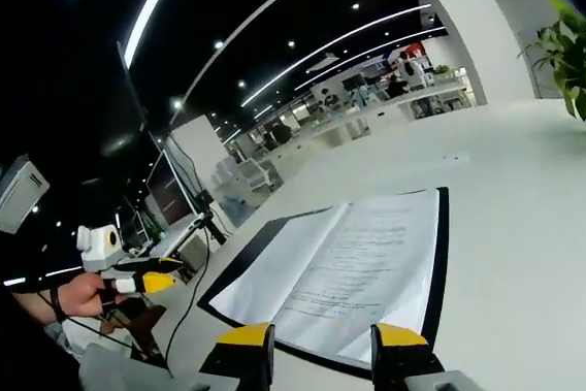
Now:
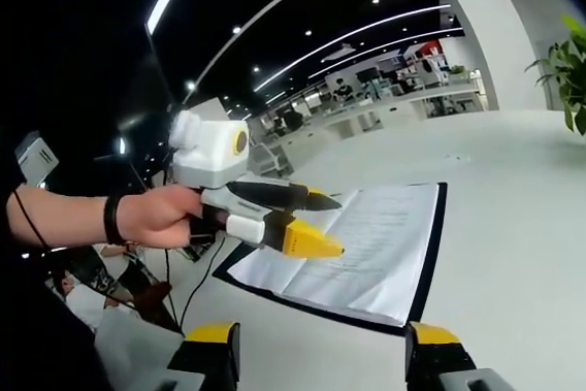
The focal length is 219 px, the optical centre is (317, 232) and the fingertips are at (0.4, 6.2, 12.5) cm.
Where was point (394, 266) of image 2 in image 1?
[394, 297]
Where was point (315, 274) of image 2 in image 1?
[300, 310]
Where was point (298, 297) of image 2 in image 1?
[283, 339]
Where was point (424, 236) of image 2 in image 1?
[428, 254]
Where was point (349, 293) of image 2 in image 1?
[340, 335]
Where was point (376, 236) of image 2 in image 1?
[370, 260]
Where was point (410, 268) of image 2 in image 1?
[414, 298]
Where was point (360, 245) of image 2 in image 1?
[352, 271]
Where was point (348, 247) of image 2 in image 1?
[338, 274]
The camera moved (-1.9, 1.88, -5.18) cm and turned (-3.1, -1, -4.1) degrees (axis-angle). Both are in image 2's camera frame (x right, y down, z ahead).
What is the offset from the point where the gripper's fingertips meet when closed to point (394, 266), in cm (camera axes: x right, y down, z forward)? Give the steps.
Match in image 1: (394, 297)
Lens distortion: too large to triangulate
Depth ≈ 25.7 cm
Right of the camera ≈ 9.5 cm
Down from the camera ≈ 4.1 cm
From the fingertips = (right, down, depth) − fingertips = (9.5, 4.1, 25.7) − (0.4, 6.2, 12.5) = (9.1, -2.1, 13.2) cm
Between the fingers? no
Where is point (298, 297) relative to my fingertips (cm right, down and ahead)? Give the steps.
Match in image 1: (283, 339)
Lens distortion: too large to triangulate
Depth ≈ 29.1 cm
Right of the camera ≈ -2.6 cm
Down from the camera ≈ 8.9 cm
From the fingertips = (right, down, depth) − fingertips = (-2.6, 8.9, 29.1) − (0.4, 6.2, 12.5) = (-3.0, 2.7, 16.6) cm
Between the fingers? no
